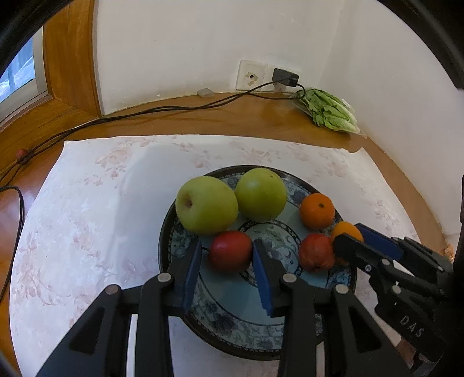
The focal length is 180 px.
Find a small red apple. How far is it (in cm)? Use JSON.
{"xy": [230, 251], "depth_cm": 10.7}
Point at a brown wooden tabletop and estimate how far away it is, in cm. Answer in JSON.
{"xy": [246, 119], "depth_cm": 31.4}
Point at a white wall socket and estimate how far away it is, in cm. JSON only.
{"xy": [251, 75], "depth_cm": 38.9}
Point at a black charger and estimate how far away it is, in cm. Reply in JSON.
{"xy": [286, 77], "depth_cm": 38.0}
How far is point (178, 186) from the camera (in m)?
0.177
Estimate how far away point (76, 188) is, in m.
0.150
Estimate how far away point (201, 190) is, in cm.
11.2
